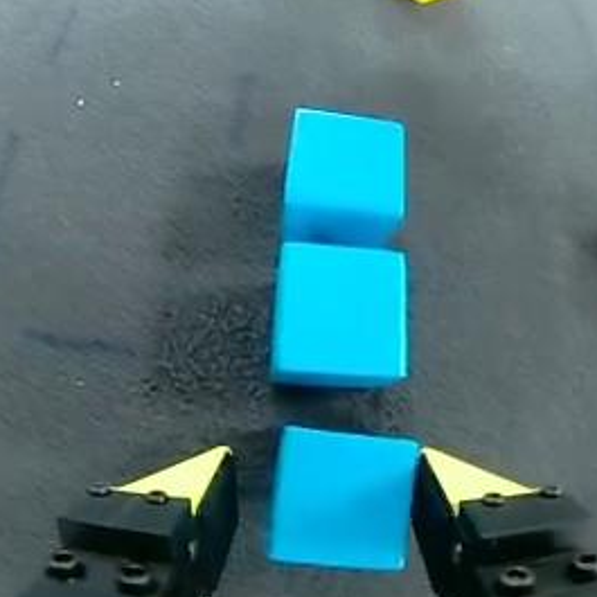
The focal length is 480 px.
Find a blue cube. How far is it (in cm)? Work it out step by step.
Position in the image: (343, 197)
Endpoints: (287, 174), (404, 182)
Span in pixels = sqrt((404 - 287)**2 + (182 - 174)**2) = 117 px
Actual span ~ 3.1 cm
Distance from the camera = focal length * actual span / span in pixels = 480 * 3.1 / 117 = 12.7 cm
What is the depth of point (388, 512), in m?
0.09
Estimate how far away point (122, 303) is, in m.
0.13
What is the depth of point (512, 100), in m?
0.18
